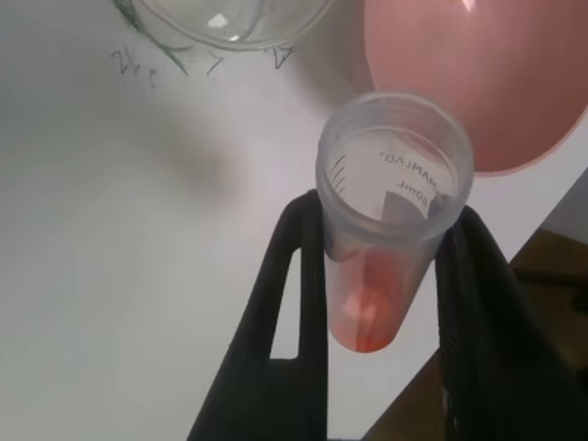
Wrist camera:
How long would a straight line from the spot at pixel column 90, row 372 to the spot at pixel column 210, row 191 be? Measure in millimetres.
The actual distance between the spot at pixel column 90, row 372 and the spot at pixel column 210, row 191 is close to 128 mm.
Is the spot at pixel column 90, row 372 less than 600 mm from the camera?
Yes
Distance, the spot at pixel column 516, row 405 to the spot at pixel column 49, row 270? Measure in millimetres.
The 3D distance between the spot at pixel column 516, row 405 and the spot at pixel column 49, row 270 comes to 257 mm.
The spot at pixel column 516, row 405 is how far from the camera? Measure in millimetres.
The image puts the spot at pixel column 516, row 405 at a depth of 69 mm.
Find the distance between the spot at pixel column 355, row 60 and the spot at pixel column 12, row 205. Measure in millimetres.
From the spot at pixel column 355, row 60 to the spot at pixel column 12, row 205 it is 202 mm.
